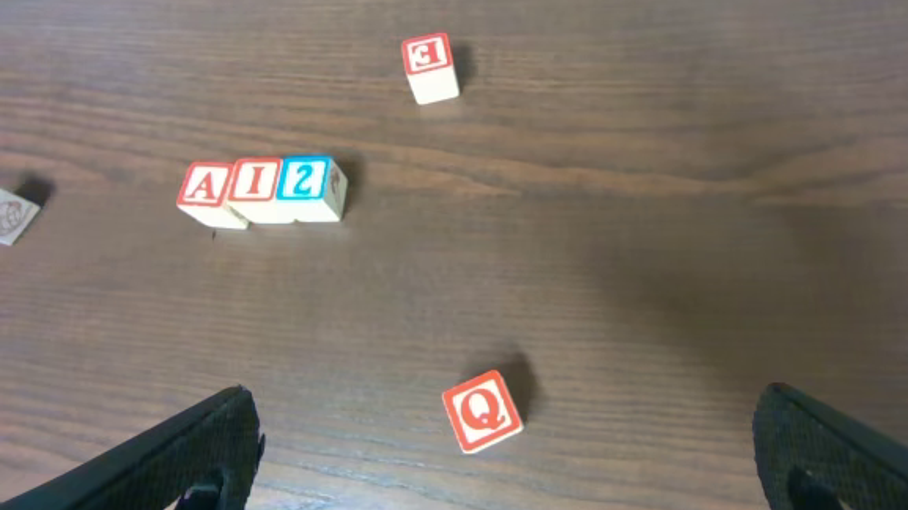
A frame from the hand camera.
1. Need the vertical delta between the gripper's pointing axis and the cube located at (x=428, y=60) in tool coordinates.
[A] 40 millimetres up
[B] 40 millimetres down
A
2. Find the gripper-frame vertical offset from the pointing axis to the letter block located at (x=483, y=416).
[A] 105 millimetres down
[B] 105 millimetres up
A
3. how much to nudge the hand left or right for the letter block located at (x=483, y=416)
8 millimetres to the left
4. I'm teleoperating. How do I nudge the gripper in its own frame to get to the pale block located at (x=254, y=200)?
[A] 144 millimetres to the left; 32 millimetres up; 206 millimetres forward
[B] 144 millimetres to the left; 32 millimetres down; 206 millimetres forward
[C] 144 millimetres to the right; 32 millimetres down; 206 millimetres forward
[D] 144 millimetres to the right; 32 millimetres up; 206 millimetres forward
B
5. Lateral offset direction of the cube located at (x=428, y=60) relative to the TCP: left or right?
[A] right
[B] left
B
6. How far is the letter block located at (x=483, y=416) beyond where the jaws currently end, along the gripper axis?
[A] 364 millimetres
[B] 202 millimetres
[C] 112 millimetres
C
